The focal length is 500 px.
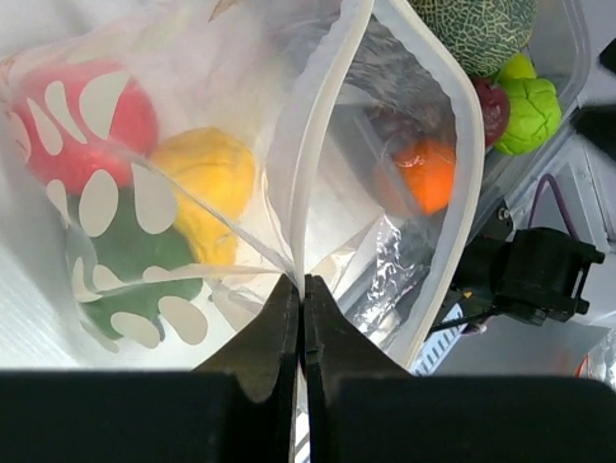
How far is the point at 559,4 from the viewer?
1.587ft

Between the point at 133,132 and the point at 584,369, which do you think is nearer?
the point at 133,132

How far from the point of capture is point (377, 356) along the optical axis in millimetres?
85

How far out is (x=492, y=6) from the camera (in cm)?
37.3

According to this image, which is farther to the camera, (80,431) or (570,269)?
(570,269)

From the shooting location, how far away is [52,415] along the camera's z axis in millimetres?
32

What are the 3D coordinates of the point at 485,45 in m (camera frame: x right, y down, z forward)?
(0.142, -0.148, 0.388)

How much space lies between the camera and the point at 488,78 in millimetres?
419

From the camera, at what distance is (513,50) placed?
0.400 m

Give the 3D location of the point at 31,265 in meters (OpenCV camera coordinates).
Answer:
(-0.181, 0.022, 0.324)

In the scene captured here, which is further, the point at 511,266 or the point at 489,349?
the point at 489,349

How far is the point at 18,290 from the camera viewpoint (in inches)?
12.66

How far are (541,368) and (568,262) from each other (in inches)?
13.14

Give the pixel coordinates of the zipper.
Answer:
(316, 140)

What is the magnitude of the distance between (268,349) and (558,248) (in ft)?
1.391

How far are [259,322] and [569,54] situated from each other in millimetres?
529

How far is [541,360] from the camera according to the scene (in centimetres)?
70.4

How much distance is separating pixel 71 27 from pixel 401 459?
361 millimetres
